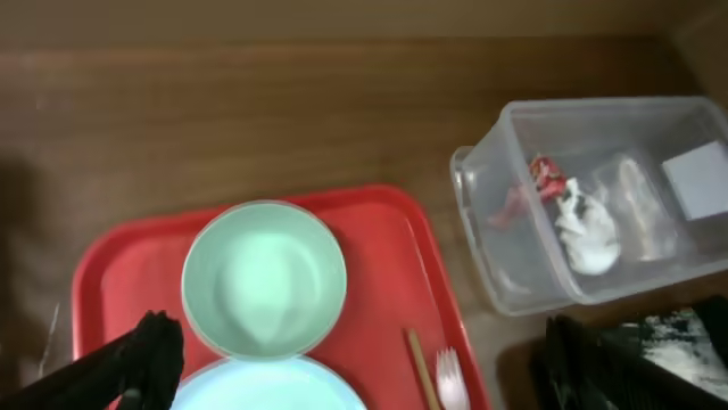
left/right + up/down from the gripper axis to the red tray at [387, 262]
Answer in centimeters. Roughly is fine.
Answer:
2 cm right, 13 cm down
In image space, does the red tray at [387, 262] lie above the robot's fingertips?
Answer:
yes
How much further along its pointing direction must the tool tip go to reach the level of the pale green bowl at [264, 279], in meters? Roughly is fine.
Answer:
0.19 m
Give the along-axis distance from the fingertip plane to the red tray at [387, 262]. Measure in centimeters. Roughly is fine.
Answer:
23 cm
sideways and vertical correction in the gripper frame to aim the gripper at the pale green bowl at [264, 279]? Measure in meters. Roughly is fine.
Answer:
0.09 m left, 0.13 m down
